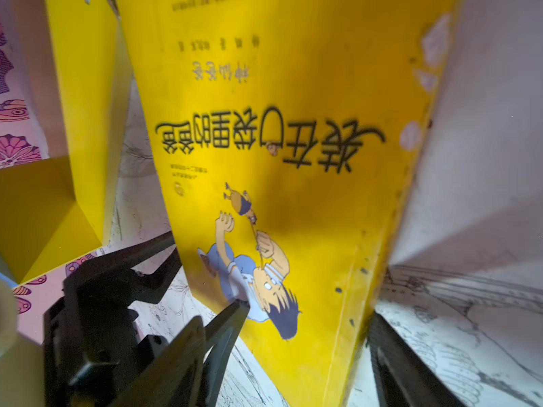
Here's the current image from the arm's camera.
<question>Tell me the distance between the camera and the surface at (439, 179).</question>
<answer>Approximately 0.07 metres.</answer>
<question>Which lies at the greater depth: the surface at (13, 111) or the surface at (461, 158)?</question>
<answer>Farther: the surface at (13, 111)</answer>
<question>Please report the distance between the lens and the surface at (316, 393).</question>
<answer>0.12 metres.</answer>
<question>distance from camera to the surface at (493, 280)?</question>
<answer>Looks like 0.07 metres.</answer>
